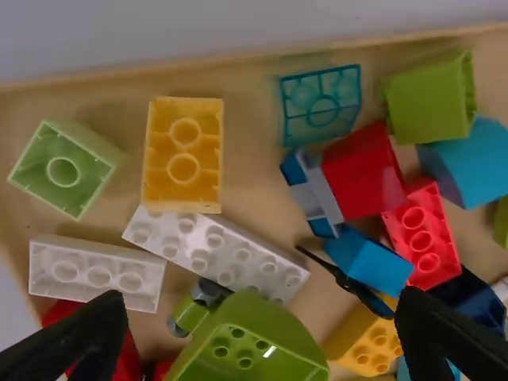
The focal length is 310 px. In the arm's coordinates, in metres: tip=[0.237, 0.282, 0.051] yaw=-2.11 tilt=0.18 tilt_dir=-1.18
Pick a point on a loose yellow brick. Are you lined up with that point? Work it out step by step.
Loose yellow brick: at (182, 179)
Spot straight below the gripper: (246, 214)
Error right in the image ~ -0.028 m
Error up in the image ~ 0.027 m
Image right, in the arm's axes = (cos(yaw), sin(yaw)) = (cos(-2.11), sin(-2.11)) = (-0.513, -0.858)
Image up, in the arm's axes = (-sin(yaw), cos(yaw)) = (0.858, -0.513)
Move = error right * image right + error up * image up = -0.028 * (-0.513, -0.858) + 0.027 * (0.858, -0.513) = (0.038, 0.010) m
Goal = tip + move = (0.237, 0.282) + (0.038, 0.010) = (0.275, 0.292) m
Length of the move = sqrt(0.038**2 + 0.010**2) = 0.039 m
Lined up (within 0.02 m)? 0.039 >= 0.02, so no
